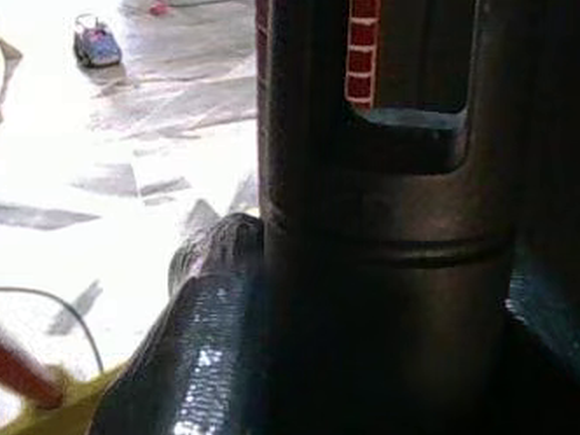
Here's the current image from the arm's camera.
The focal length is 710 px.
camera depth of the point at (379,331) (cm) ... 6.2
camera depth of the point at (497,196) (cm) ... 6.0
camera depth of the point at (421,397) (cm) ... 6.4
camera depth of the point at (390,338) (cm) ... 6.2
